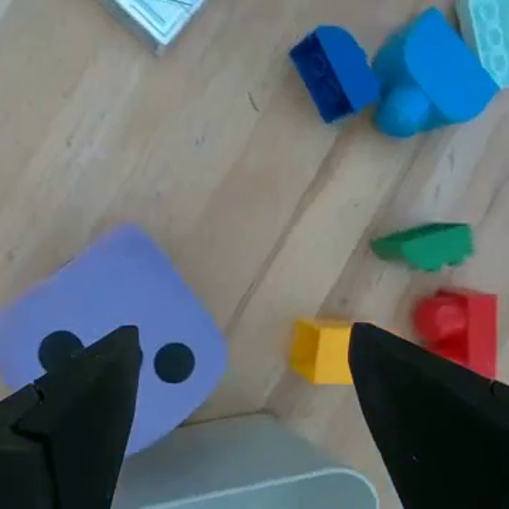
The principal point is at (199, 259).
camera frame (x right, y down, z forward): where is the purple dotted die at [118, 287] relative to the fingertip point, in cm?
(-4.1, -0.8, 6.4)

